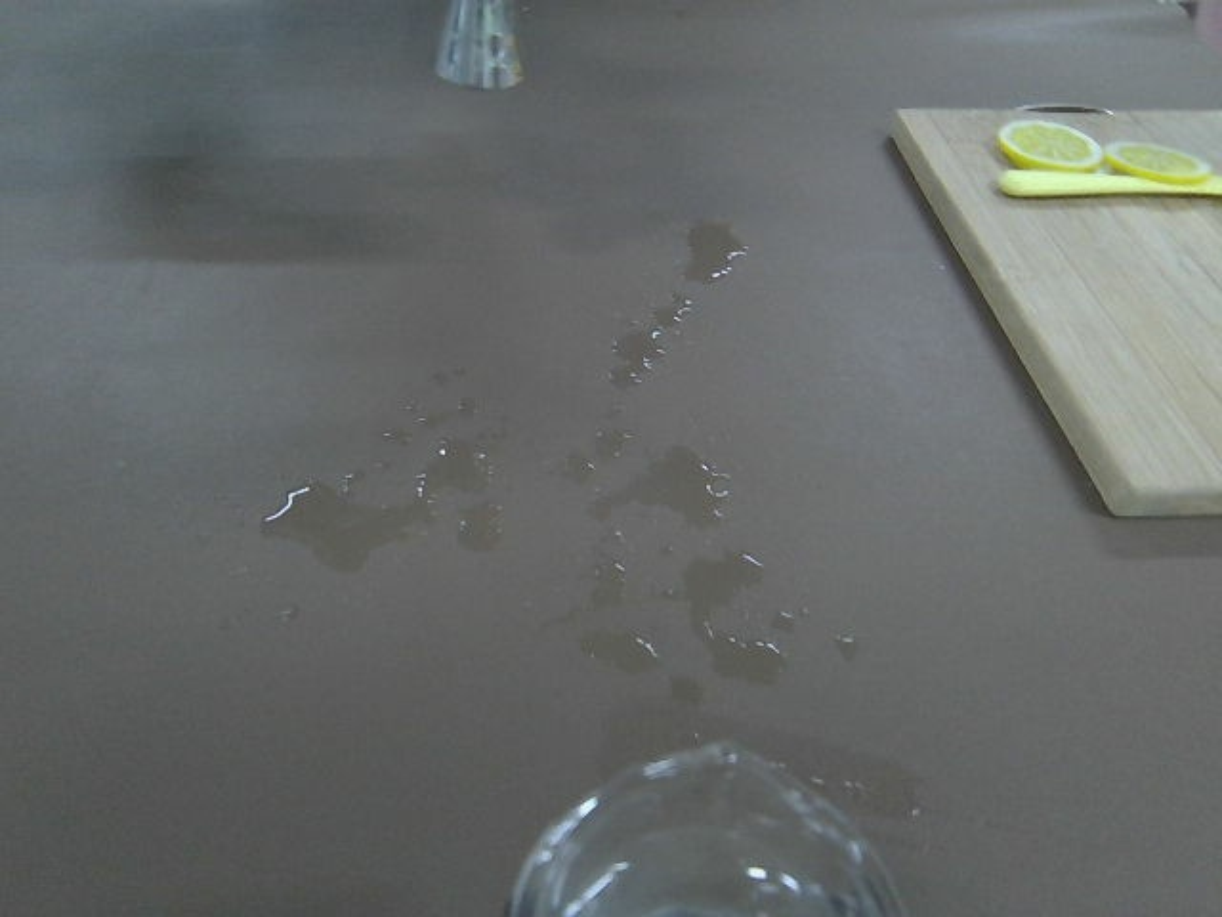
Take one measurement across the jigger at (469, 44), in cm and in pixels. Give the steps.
Real span ≈ 5.5 cm
Opposite edges: (440, 44), (514, 44)
Span in the image = 514 − 440 = 74 px
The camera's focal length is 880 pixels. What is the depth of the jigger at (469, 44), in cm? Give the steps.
Depth = focal length × real span ÷ span in the image = 880 × 5.5 ÷ 74 = 65.4 cm
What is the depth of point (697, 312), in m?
0.436
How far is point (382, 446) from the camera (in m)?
0.365
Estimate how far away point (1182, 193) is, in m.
0.494
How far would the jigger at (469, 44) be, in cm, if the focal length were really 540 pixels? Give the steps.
Depth = focal length × real span ÷ span in the image = 540 × 5.5 ÷ 74 = 40.1 cm
